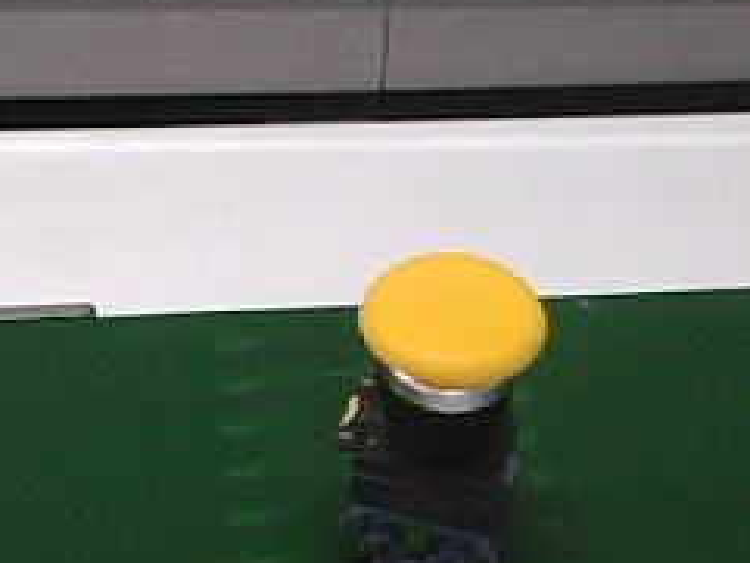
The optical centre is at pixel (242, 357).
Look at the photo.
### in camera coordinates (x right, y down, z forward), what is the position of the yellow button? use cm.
(4.2, -0.8, 30.6)

